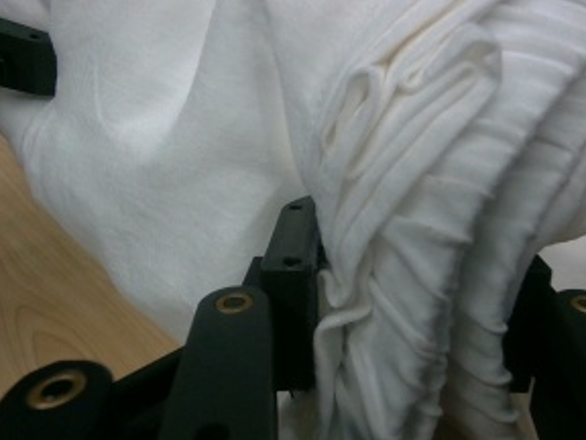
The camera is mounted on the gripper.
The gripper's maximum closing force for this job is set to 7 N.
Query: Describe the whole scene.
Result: A large piece of white fabric, bunched and folded, fills most of the view. Black gripper parts with brass-coloured rings at their joints press against it from the lower part of the photo. A light wood-grain surface shows at the left.
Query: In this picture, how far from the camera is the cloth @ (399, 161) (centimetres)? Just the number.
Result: 6.3
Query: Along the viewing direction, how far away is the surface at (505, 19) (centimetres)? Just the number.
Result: 6.0
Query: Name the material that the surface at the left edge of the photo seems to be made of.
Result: Light brown wood
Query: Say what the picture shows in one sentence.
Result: The picture shows black gripper parts up close against bunched white fabric, with a wood-grain surface beneath.
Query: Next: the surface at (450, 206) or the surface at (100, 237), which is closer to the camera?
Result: surface at (450, 206)
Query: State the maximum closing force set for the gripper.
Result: 7 N
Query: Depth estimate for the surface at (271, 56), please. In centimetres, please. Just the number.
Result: 9.2
